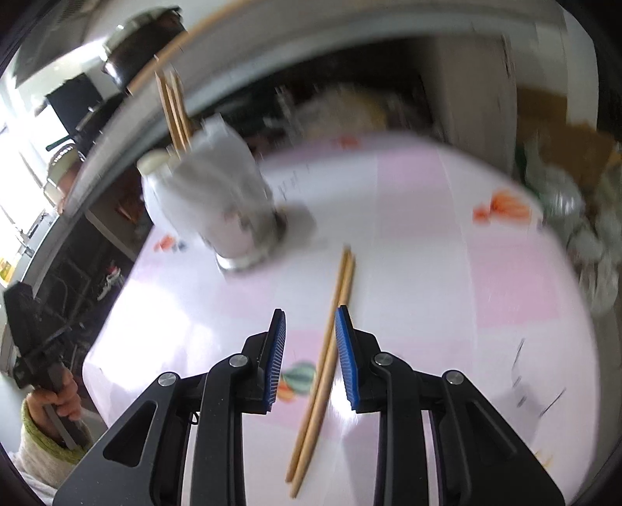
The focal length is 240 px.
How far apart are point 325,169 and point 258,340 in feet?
1.10

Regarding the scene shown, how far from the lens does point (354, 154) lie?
37.1 cm

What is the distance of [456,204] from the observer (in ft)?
0.77

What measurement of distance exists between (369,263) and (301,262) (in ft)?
0.26

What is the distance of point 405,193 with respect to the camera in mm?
275

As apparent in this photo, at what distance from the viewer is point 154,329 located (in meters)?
0.31

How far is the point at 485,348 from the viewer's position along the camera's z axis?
141 millimetres

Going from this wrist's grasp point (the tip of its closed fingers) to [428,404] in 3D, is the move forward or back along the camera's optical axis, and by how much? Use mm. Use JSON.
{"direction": "back", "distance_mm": 70}

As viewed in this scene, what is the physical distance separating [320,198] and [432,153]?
0.619 feet

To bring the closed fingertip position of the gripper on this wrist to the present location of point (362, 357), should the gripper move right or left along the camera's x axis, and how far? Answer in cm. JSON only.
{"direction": "right", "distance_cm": 1.9}

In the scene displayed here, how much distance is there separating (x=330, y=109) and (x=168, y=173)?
35.3 centimetres

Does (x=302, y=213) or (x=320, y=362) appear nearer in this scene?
(x=320, y=362)

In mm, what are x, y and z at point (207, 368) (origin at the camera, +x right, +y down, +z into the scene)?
(-114, 124, 232)

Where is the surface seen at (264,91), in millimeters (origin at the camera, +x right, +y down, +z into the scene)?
(-151, -576, 679)

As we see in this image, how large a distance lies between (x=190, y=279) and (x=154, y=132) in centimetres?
34.2

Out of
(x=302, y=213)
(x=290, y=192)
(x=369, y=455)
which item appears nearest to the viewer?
(x=369, y=455)

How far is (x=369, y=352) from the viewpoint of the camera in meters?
0.08

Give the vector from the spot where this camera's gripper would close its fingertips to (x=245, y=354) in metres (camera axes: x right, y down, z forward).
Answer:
(-0.025, -0.001, -0.048)

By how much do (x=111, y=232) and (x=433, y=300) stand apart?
1.26m

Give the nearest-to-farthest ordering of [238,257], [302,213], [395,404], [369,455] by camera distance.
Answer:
[395,404], [369,455], [238,257], [302,213]

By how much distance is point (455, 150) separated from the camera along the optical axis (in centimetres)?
33.0

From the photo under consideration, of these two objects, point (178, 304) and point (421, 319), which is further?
point (178, 304)

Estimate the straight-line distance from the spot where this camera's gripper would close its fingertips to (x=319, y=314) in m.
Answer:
0.10

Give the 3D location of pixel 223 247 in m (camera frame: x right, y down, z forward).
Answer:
(-0.104, -0.012, 0.281)

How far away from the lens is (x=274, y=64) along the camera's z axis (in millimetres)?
271

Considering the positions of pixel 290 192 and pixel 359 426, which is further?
pixel 290 192

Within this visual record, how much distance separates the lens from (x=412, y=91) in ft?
1.65
